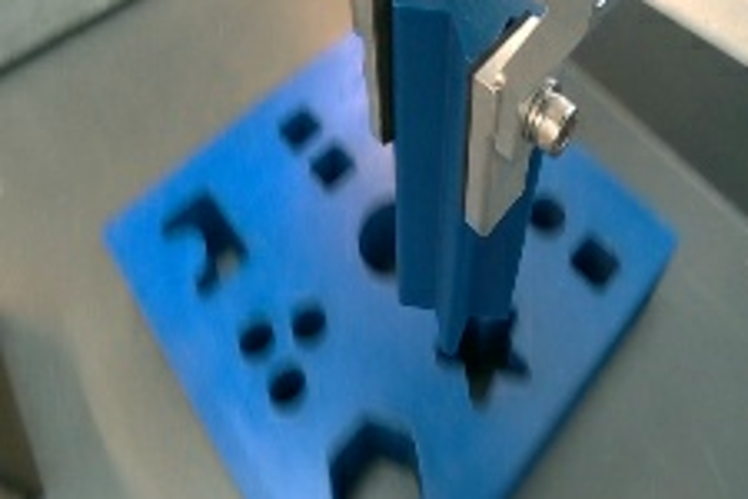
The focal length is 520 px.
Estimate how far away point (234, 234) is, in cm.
29.5
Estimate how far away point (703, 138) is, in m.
0.35
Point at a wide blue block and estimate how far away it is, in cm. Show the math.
Pixel: (300, 357)
Edges: (154, 186), (529, 462)
Span in the image = sqrt((529 - 154)**2 + (462 - 186)**2) = 466 px
Physical span ~ 23.8 cm
Depth = focal length * physical span / span in the image = 520 * 23.8 / 466 = 26.6 cm
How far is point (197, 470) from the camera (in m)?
0.28
